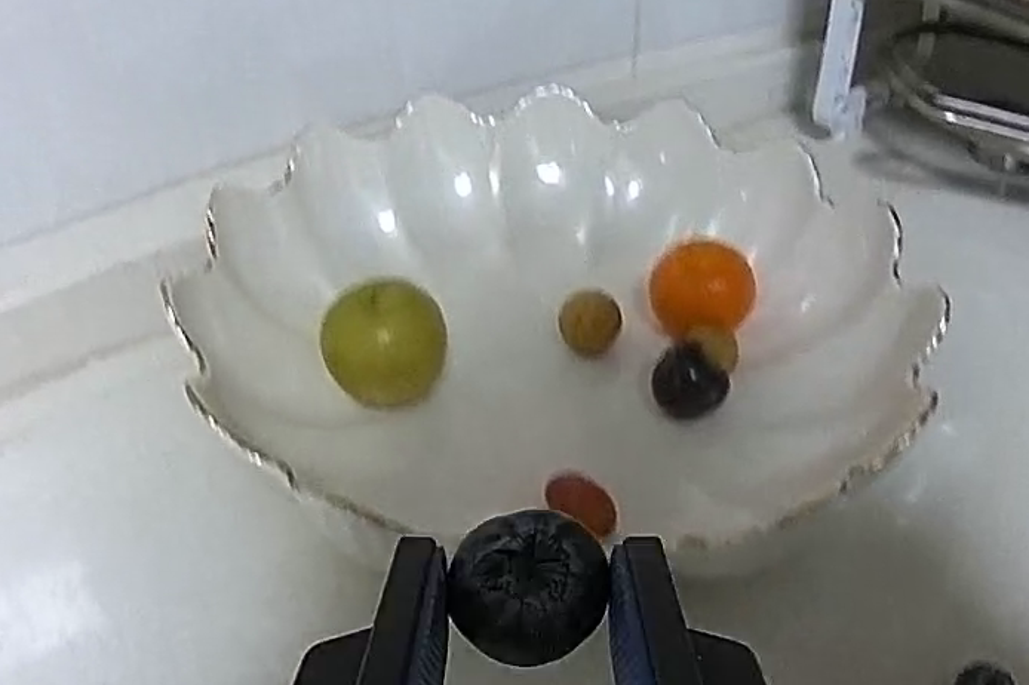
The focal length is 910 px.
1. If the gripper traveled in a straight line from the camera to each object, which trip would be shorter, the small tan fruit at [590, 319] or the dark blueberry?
the dark blueberry
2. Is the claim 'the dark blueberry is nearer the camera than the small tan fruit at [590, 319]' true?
yes
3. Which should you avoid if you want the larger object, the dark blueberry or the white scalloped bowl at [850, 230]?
the dark blueberry
